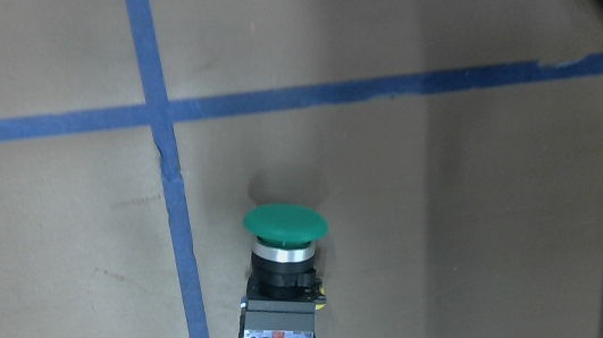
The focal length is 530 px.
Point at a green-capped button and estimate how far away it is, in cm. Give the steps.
Pixel: (282, 225)
Endpoints: (245, 226), (327, 226)
Size in pixels = 327 - 245 = 82 px
True size ≈ 3.7 cm
Distance from the camera = focal length · true size / size in pixels = 530 · 3.7 / 82 = 23.9 cm
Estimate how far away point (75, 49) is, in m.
0.23
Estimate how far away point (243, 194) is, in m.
0.25
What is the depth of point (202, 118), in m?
0.24
